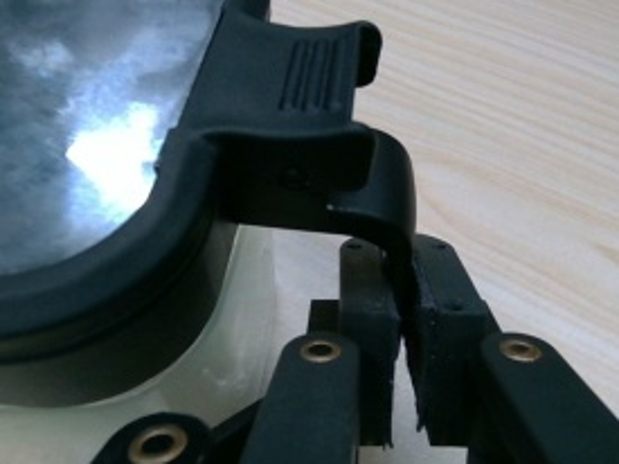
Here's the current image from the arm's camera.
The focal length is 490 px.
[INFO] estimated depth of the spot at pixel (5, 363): 0.067 metres
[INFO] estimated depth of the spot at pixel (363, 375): 0.077 metres
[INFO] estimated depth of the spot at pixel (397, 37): 0.228 metres
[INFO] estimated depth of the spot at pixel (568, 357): 0.134 metres
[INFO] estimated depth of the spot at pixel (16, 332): 0.064 metres
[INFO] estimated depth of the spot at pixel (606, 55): 0.229 metres
